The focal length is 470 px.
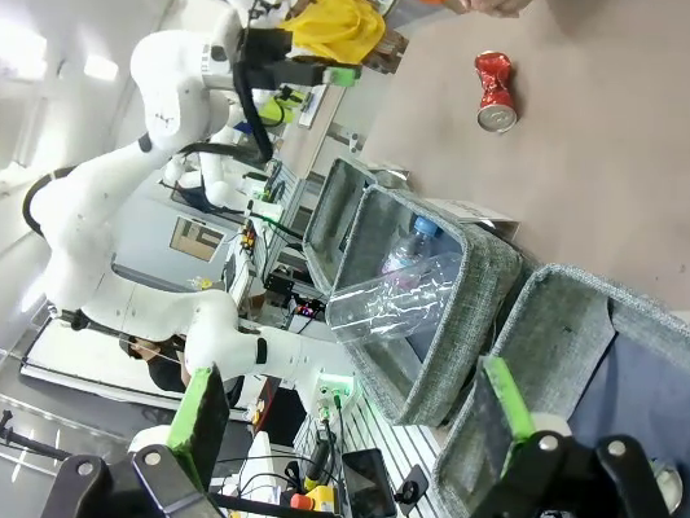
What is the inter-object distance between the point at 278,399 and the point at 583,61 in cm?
219.5

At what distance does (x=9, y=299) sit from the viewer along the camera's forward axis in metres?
3.32

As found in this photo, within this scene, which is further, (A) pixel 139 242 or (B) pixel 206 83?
(A) pixel 139 242

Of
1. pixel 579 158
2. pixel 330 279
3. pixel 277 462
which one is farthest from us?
pixel 277 462

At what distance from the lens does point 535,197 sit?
0.50m

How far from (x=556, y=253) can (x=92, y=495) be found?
452 mm

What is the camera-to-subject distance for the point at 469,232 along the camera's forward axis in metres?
0.44

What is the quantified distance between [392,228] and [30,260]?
4.11 metres

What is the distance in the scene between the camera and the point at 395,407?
1.668 feet

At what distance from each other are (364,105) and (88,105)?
3016mm

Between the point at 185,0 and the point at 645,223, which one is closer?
the point at 645,223

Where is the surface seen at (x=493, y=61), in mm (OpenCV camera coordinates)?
(208, -274, 593)

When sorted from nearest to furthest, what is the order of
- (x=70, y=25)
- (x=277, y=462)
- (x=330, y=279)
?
(x=330, y=279)
(x=277, y=462)
(x=70, y=25)

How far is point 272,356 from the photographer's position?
103.5 cm

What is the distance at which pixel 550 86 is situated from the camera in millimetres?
516

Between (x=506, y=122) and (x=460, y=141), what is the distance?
0.417 ft

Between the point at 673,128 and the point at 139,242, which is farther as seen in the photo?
the point at 139,242

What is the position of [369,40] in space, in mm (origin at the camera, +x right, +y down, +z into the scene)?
(136, -1179, 2353)

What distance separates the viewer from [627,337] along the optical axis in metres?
0.33

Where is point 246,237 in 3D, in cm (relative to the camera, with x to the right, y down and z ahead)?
(-59.5, -12.9, 279.7)

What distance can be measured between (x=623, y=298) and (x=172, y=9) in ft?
20.22

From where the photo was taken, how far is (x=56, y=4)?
2.67 metres

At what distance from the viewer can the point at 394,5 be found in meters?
3.74
